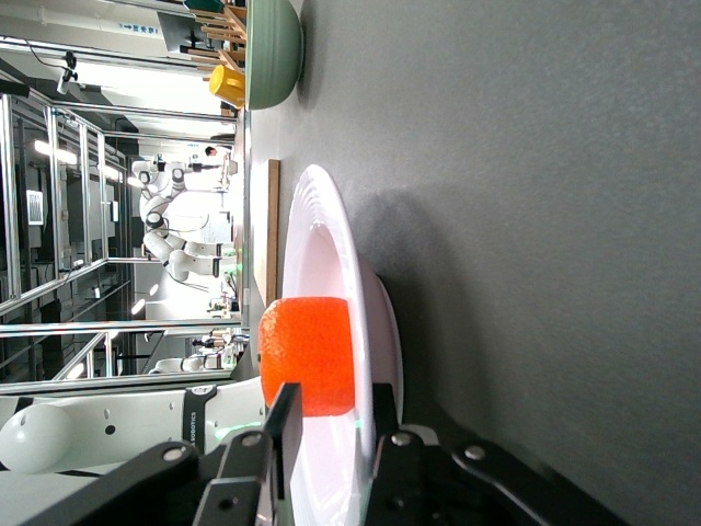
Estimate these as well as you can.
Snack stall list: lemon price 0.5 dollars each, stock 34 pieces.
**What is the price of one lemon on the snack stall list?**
Each lemon costs 0.5 dollars.

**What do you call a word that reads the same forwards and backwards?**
A palindrome

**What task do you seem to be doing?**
Handling a dish on a table

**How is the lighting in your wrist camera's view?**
The table is evenly lit with soft shadows, while parts of the background are very bright.

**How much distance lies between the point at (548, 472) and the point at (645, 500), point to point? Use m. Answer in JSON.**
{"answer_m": 0.027}

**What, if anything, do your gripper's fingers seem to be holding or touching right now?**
My gripper's fingers are around the rim of the pale pink dish.

